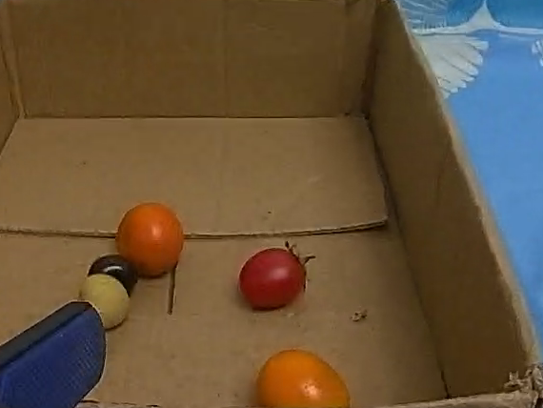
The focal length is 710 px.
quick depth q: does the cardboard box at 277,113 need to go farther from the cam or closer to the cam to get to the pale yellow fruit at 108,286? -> Closer
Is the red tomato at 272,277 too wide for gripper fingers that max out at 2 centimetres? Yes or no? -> Yes
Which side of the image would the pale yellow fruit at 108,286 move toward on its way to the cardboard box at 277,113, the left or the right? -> Right
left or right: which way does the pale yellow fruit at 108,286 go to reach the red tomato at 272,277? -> Right
